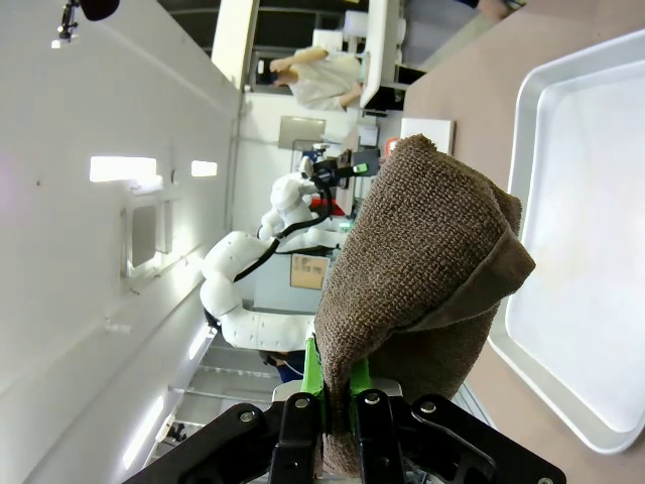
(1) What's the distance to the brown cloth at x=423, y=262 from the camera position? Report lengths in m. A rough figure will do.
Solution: Around 0.1 m.
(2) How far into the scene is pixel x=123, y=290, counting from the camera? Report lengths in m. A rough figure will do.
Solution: 2.7 m, roughly.
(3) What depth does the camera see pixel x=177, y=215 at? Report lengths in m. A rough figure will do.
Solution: Roughly 3.8 m.
